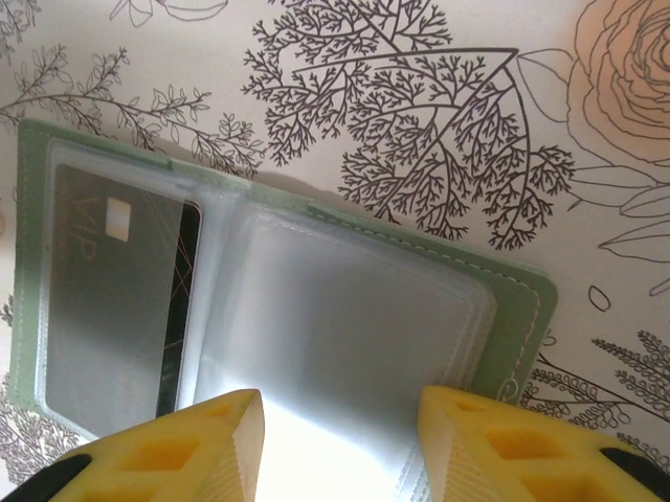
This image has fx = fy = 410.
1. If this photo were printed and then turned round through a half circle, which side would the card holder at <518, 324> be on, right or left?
left
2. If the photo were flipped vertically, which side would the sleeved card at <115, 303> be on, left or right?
left
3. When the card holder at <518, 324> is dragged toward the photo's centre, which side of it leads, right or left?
left
